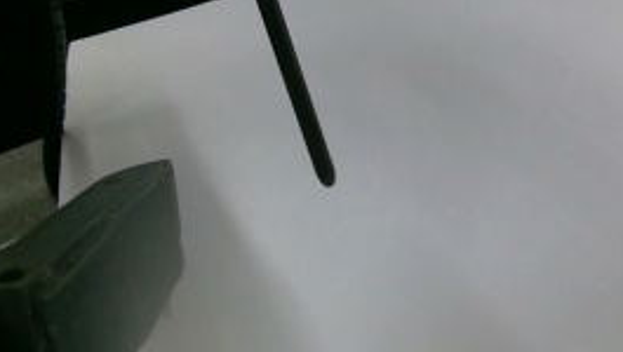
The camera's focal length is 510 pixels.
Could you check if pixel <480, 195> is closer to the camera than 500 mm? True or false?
True.
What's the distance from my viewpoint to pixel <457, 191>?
240 mm.
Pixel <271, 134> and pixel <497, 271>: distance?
159 mm.
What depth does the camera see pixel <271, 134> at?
311 mm.
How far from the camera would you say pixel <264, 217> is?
260 mm.
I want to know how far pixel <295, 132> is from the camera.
306 mm.
